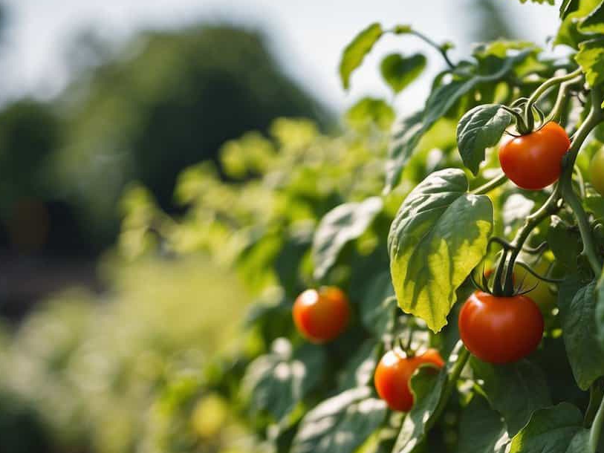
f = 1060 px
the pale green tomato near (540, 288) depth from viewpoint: 70.0 cm
